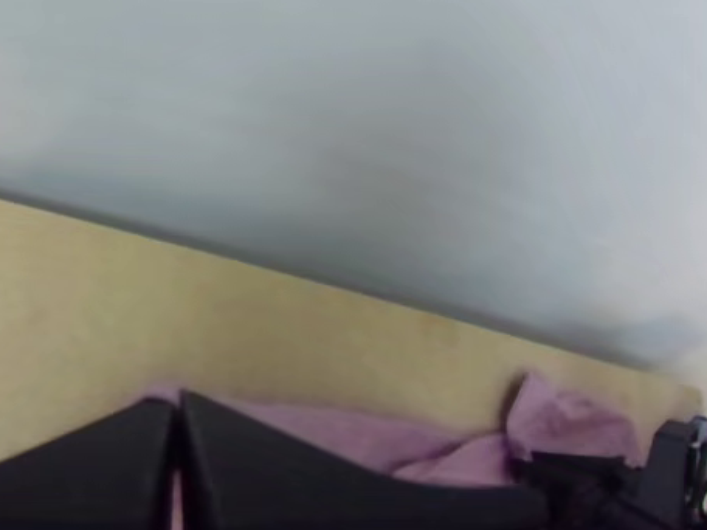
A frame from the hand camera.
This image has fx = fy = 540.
From where this photo was taken, how far away is the point at [78, 231], in inches? Answer: 11.5 inches
In this picture, how far from the camera is the shirt at pixel [368, 436], in inches? Answer: 13.8 inches
From where this photo was taken, how far away is the point at [405, 391], in inches? Answer: 15.0 inches
